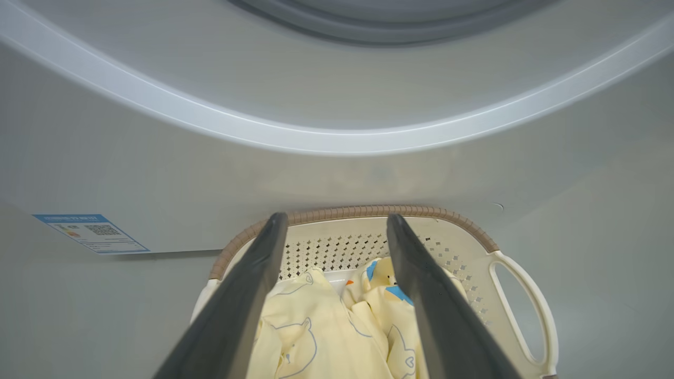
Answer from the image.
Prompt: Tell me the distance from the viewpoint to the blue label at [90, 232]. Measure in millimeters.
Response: Approx. 280 millimeters.

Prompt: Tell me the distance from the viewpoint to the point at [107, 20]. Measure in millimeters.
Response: Approx. 128 millimeters.

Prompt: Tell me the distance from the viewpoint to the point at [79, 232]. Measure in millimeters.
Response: Approx. 278 millimeters.

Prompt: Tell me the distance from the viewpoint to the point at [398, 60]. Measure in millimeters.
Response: Approx. 166 millimeters.

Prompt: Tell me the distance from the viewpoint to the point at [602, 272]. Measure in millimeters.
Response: Approx. 441 millimeters.

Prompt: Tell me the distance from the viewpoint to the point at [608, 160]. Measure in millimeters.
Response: Approx. 251 millimeters.

